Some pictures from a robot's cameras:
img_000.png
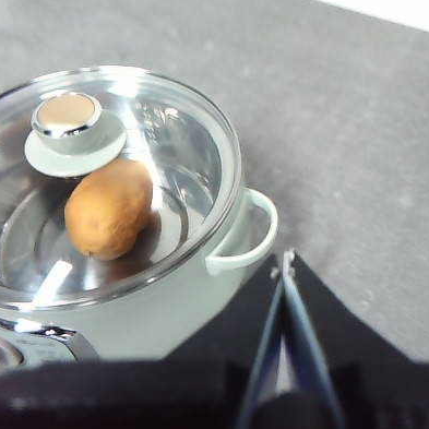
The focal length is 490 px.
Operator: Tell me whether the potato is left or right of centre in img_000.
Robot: Left
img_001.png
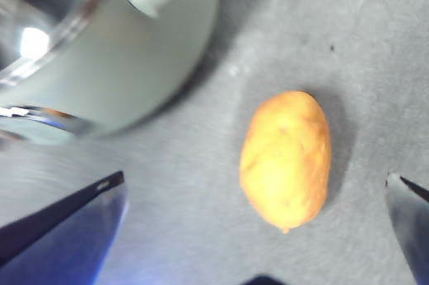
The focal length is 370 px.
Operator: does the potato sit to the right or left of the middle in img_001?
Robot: Right
